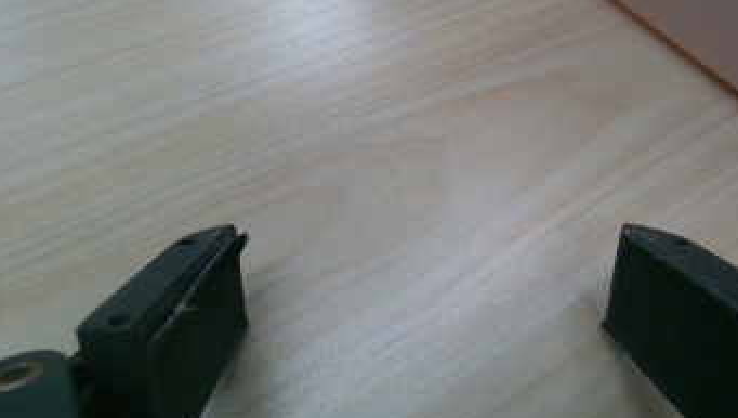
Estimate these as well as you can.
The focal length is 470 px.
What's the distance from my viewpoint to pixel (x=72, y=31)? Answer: 0.152 m
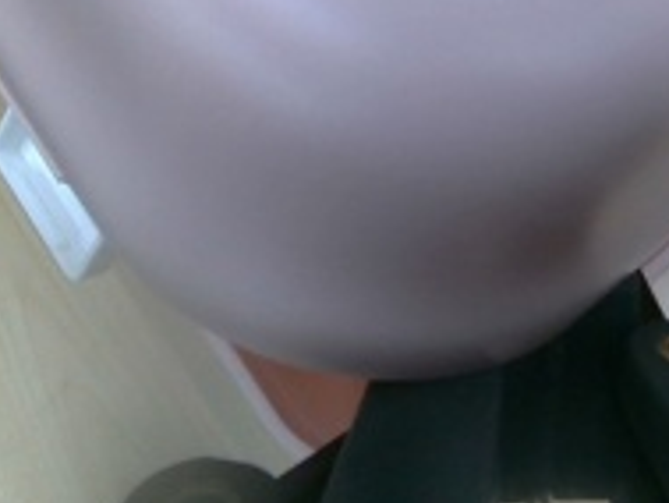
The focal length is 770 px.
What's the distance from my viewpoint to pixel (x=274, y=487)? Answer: 0.064 m
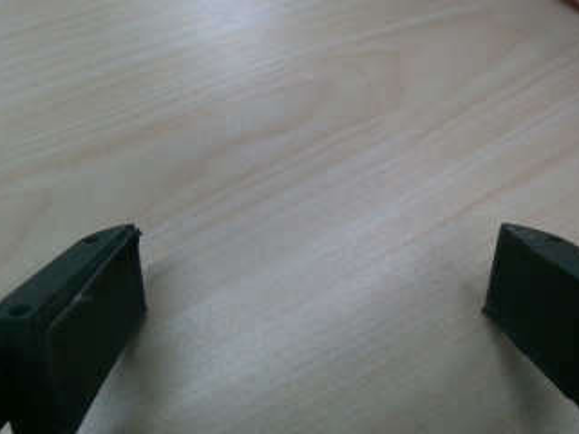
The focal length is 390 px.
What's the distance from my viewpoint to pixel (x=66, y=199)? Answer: 0.115 m
